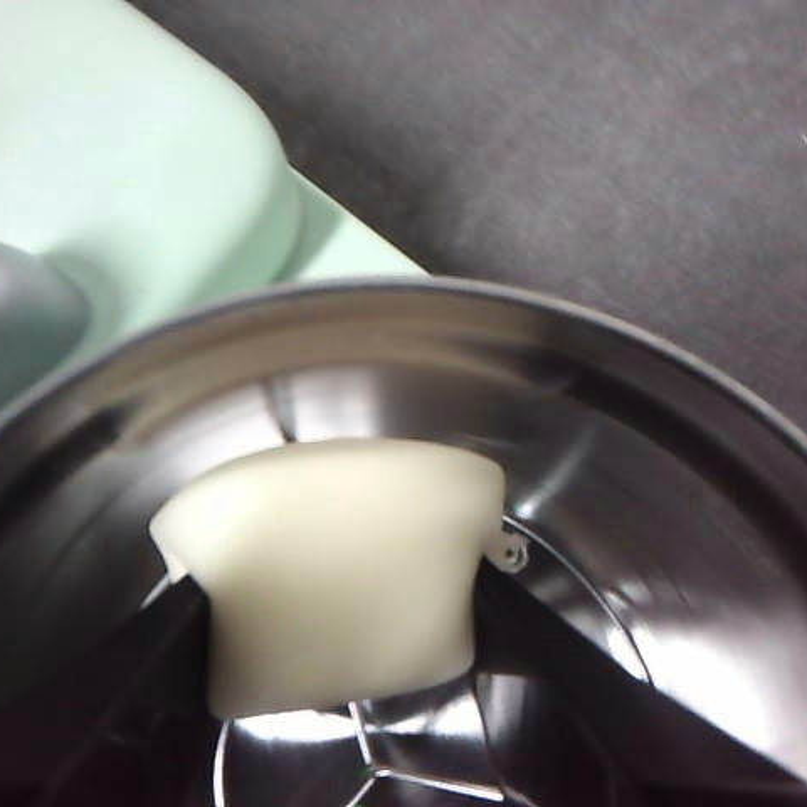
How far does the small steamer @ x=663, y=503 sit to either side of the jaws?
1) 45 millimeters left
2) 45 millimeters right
2
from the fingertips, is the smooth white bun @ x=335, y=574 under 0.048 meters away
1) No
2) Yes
2
